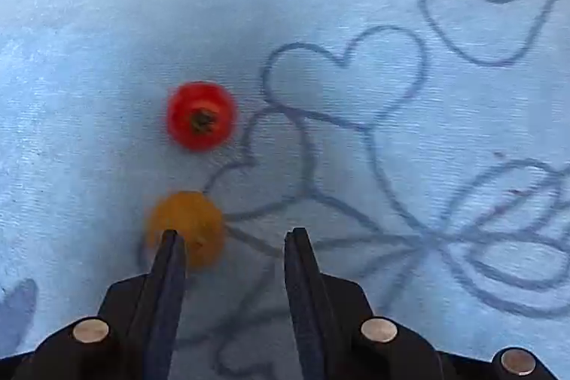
Q: Is the width of the red fruit at pixel (x=199, y=108) larger than 0.01 m? Write 1 for yes and 0 for no.
A: 1
Q: Does the red fruit at pixel (x=199, y=108) need to be pushed right or left to be horizontally centred in the photo?
A: right
